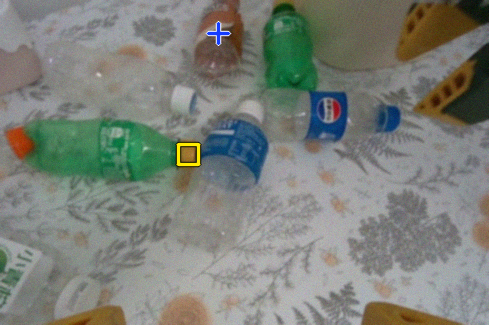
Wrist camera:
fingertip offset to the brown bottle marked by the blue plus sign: 0.027 metres left, 0.084 metres up, 0.341 metres forward
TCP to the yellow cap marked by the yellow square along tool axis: 0.239 metres
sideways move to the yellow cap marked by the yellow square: 0.053 metres left
